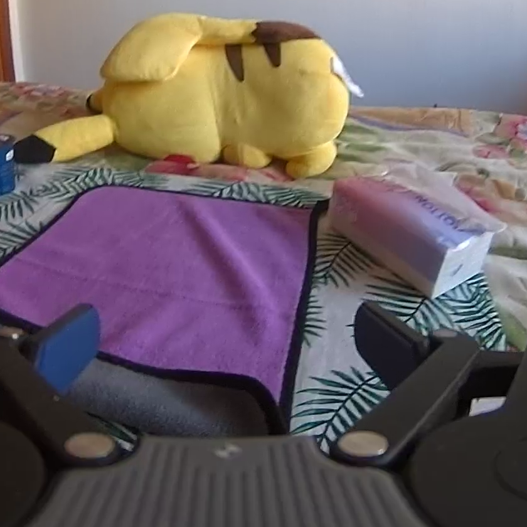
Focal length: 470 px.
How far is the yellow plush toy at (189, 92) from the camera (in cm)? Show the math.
Actual span ≈ 21.3 cm
Endpoints: (186, 155), (194, 14)
Span in the image = √((194 - 186)² + (155 - 14)²) = 141 px
Distance = focal length · actual span / span in the image = 470 · 21.3 / 141 = 71.0 cm
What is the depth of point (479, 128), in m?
0.81
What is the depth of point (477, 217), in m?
0.38
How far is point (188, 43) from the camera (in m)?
0.65
